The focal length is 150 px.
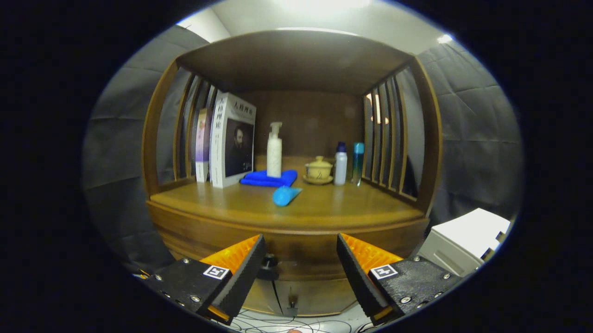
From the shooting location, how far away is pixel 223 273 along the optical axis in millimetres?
61

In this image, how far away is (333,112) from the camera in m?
0.499

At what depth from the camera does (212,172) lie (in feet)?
1.070

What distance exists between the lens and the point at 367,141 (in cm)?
47.4

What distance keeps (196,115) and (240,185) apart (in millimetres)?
267

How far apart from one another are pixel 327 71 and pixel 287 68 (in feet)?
0.358

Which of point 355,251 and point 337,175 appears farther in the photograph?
point 337,175

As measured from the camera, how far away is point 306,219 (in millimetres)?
208

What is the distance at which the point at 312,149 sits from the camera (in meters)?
0.525

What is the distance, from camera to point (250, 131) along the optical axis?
44.2 centimetres

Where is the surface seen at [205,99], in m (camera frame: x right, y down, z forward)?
(-0.292, -0.257, 0.341)

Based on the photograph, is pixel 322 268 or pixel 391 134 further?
pixel 391 134

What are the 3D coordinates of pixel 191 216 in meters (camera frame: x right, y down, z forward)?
(-0.171, 0.079, 0.182)

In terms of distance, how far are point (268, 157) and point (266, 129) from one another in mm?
153

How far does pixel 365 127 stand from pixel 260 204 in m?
0.449

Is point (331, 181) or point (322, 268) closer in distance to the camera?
point (322, 268)

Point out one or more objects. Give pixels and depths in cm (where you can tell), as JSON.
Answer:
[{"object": "dark round knob", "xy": [268, 264]}, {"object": "lidded tea cup", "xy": [318, 170], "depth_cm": 40.3}, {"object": "countertop stand books", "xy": [229, 141], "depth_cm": 34.0}, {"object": "white pump bottle", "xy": [274, 150], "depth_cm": 41.8}, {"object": "folded blue cloth", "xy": [268, 178], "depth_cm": 38.5}, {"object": "white box", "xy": [465, 243]}]

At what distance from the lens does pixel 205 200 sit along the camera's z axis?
0.246 m
